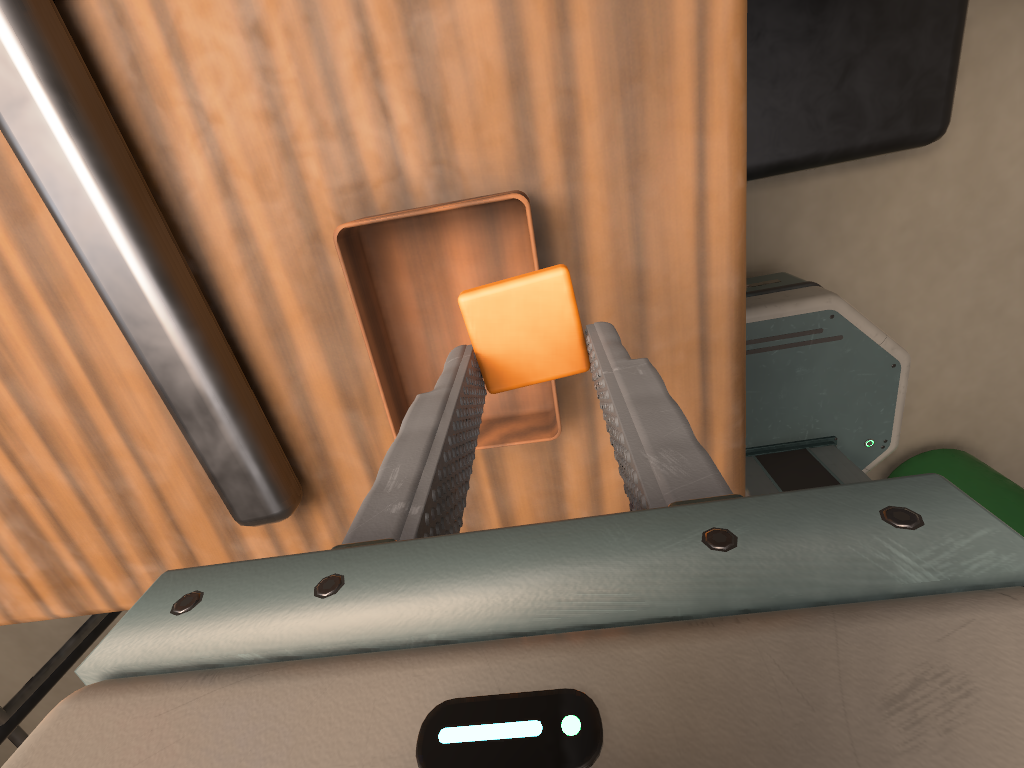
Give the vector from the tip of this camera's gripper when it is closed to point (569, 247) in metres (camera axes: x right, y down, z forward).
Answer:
(0.033, -0.092, 0.154)

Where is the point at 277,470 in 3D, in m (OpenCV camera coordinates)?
(-0.202, 0.074, 0.417)

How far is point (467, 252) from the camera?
1.189 feet

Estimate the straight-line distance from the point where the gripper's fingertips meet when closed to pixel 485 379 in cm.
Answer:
2.3

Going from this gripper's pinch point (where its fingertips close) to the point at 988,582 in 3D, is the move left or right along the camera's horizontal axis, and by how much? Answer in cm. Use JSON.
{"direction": "right", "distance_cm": 4.6}

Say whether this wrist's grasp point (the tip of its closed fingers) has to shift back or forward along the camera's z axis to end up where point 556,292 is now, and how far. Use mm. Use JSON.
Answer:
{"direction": "back", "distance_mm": 22}

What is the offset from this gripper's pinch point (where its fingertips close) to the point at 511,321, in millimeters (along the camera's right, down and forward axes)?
(-10, -14, -17)

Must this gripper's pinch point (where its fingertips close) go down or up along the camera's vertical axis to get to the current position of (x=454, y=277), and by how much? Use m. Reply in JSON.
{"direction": "up", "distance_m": 0.071}

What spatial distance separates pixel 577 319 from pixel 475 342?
0.04 metres

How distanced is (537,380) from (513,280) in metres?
0.04

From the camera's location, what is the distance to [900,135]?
962mm

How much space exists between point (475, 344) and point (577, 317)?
1.65 inches

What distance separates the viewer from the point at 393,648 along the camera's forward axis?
0.07 m

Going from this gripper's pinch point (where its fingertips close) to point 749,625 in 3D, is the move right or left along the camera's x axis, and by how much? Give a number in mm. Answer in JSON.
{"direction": "right", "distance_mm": 18}

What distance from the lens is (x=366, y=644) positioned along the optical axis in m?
0.06

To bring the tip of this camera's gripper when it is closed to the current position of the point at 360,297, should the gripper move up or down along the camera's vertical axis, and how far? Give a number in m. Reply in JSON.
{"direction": "up", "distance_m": 0.051}

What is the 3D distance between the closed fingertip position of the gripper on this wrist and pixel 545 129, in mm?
204

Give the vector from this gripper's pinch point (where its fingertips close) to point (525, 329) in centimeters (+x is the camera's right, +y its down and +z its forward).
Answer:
(-0.4, -1.1, -1.6)

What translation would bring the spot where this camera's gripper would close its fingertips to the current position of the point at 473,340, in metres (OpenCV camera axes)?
(-0.025, -0.007, -0.013)

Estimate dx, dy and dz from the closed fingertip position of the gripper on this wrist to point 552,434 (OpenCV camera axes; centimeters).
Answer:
(2.2, 4.9, 16.7)
